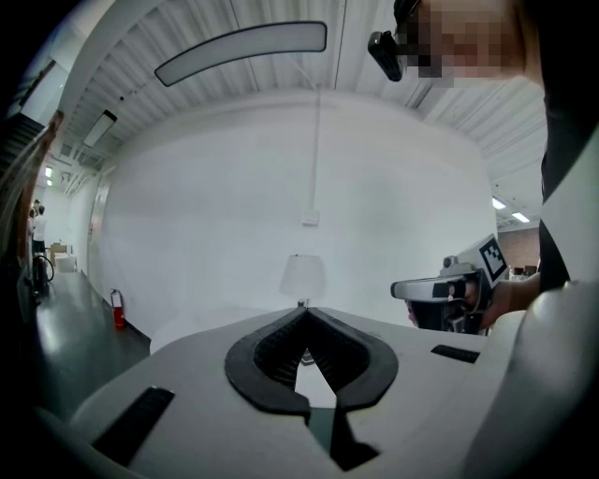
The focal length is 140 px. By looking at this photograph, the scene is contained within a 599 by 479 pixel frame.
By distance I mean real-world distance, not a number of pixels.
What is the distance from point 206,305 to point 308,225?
0.87 metres

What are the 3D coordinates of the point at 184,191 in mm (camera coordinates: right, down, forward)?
(-910, -365, 883)

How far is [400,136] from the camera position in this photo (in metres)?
0.85

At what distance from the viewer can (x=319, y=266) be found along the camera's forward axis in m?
0.65

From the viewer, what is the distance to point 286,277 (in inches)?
23.93

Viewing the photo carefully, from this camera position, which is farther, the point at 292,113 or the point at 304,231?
the point at 292,113

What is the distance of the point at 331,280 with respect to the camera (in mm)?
787

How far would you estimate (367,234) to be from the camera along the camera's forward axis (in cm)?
80.1

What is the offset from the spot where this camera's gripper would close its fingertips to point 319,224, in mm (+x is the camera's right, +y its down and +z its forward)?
(91, -137, 708)

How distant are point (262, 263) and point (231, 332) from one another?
0.78m

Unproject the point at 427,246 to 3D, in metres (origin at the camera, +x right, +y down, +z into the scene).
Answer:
(0.837, 0.055, 0.775)

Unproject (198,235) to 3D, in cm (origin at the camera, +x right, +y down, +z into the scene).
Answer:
(-71.0, -2.1, 84.6)

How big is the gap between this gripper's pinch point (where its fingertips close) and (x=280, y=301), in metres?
0.76

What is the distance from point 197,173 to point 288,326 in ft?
4.17

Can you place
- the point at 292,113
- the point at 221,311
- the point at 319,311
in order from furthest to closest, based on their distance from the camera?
the point at 292,113 > the point at 221,311 > the point at 319,311

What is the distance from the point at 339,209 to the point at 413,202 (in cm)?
53.3

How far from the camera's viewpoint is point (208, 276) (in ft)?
2.69

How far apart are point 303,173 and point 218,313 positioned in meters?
1.07

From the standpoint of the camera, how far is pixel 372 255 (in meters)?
0.79

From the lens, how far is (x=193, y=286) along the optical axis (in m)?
0.82

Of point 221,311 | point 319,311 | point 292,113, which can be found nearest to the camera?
point 319,311

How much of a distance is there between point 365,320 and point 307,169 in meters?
0.91

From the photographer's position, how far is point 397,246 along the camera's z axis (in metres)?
0.79

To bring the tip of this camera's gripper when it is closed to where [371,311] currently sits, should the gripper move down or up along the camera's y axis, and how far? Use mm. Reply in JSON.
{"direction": "down", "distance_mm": 389}

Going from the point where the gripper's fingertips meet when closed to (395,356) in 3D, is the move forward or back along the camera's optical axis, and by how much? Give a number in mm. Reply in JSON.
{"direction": "back", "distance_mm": 69}

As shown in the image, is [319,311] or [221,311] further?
[221,311]
